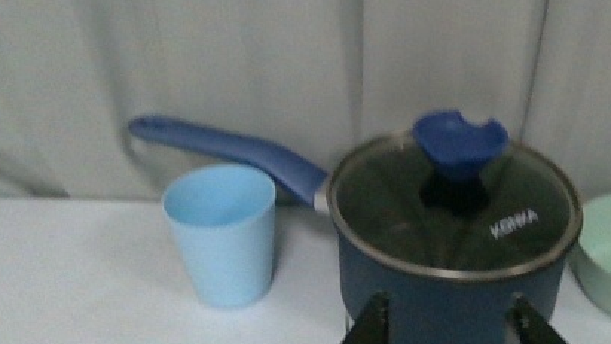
Q: What's the camera depth reading for the blue cup seen at x=219, y=207? A rough figure will do. Don't use digits.
A: Seventeen inches.
Q: Measured side to side, is the blue cup seen at x=219, y=207 larger than 1.6 inches? Return a boolean.
A: True
Q: Give an estimate of the overall length of the blue cup seen at x=219, y=207. A rough figure will do. Don't use digits.
A: Four inches.
